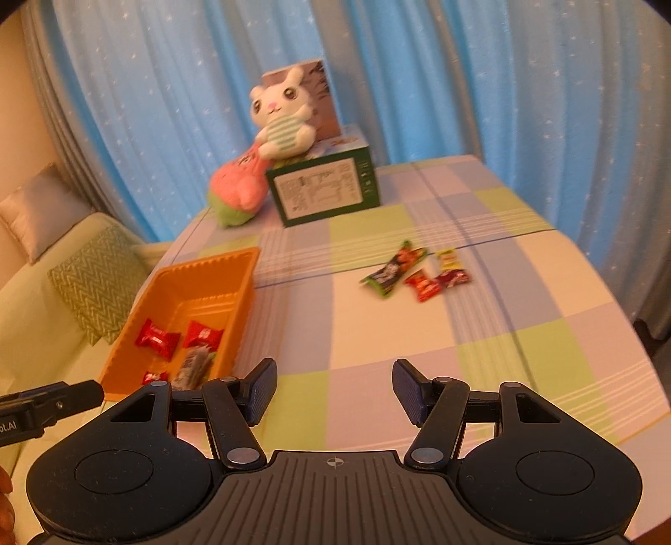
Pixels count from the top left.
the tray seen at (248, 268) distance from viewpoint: 43.8 centimeters
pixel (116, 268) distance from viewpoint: 109.8 centimeters
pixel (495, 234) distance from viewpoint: 45.7 centimeters
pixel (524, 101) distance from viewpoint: 61.5 centimeters
